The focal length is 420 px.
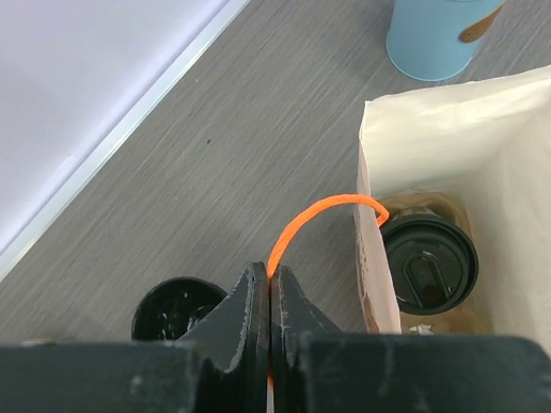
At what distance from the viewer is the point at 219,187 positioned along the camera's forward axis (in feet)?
1.67

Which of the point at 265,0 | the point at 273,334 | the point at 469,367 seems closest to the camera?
the point at 469,367

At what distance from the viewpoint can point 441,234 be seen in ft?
1.09

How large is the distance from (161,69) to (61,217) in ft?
0.76

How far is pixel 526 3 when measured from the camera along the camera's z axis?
52.2cm

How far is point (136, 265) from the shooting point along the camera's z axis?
1.627 feet

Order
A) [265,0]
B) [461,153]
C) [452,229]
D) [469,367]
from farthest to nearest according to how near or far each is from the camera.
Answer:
[265,0] > [452,229] > [461,153] > [469,367]

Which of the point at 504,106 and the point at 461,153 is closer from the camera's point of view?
the point at 504,106

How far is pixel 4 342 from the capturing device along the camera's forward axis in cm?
49.1

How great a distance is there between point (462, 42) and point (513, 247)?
9.26 inches

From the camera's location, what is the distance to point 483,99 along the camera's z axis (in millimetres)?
239

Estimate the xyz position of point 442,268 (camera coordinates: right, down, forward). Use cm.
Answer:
(13.5, 5.0, 33.5)

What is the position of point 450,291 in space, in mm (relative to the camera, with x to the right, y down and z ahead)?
(142, 69, 336)

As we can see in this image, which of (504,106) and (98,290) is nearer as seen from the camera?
(504,106)

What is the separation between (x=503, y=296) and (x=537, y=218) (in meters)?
0.09

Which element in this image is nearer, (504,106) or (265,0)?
(504,106)

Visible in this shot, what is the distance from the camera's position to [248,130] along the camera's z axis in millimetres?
523

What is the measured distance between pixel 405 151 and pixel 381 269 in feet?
0.39

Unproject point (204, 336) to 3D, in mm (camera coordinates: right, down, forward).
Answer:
(-14, 26, 81)

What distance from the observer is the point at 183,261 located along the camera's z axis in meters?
0.49

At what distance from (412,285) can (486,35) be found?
356 millimetres

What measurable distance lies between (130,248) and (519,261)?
0.41m

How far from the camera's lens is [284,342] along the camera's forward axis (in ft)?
0.26
